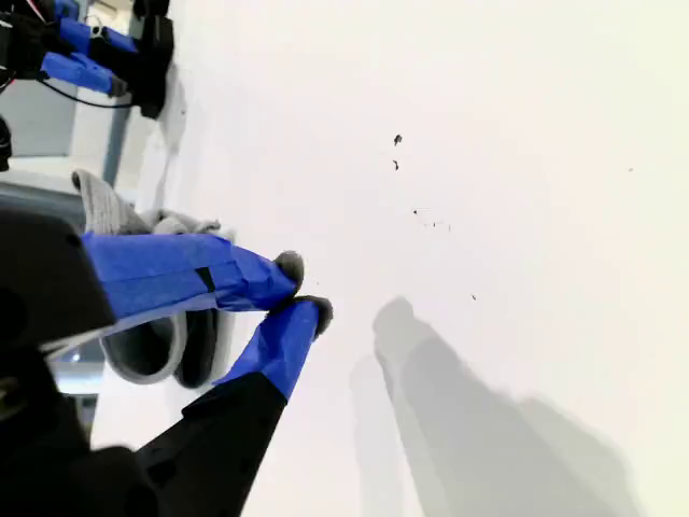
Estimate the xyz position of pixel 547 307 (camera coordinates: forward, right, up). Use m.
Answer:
(0.111, 0.045, -0.011)

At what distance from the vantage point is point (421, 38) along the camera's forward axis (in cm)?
16.8

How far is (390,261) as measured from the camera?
6.44 inches

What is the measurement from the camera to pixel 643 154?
0.322 feet

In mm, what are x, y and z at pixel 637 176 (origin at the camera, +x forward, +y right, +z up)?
(98, 58, 16)

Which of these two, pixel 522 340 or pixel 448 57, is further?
pixel 448 57

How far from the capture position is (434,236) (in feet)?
0.481

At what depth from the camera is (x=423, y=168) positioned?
15.6 centimetres

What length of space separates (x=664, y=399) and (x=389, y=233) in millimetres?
95

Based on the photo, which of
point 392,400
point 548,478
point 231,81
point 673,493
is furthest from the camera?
point 231,81

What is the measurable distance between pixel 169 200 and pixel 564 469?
0.445 meters

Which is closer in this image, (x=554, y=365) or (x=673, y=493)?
(x=673, y=493)

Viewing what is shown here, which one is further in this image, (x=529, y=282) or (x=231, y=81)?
(x=231, y=81)

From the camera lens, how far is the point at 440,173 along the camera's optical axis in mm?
149

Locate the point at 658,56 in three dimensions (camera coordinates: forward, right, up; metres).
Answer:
(0.098, 0.063, 0.041)

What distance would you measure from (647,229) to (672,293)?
1.3 cm

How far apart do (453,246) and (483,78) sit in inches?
1.92

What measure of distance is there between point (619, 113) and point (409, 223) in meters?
0.069

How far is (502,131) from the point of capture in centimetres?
13.1

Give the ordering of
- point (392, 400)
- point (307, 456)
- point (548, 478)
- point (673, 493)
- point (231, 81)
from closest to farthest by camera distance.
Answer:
point (673, 493) < point (548, 478) < point (392, 400) < point (307, 456) < point (231, 81)

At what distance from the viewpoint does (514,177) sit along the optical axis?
12.5 cm

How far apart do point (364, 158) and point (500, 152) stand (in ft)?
0.220

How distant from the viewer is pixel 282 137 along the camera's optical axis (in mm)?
260
